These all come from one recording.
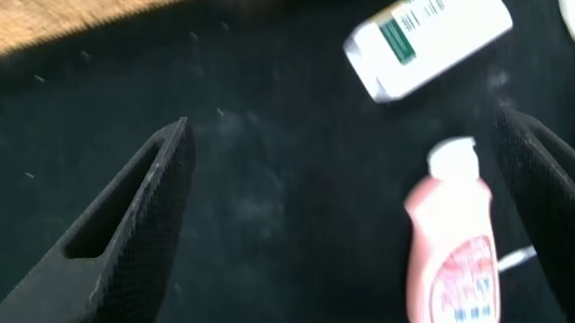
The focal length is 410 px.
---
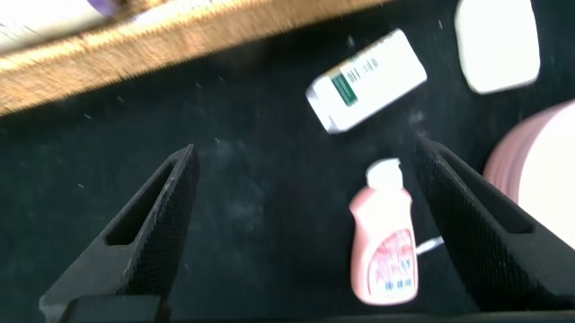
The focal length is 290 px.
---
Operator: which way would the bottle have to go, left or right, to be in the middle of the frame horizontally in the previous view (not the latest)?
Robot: Left.
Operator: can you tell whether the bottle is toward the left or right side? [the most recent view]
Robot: Right.
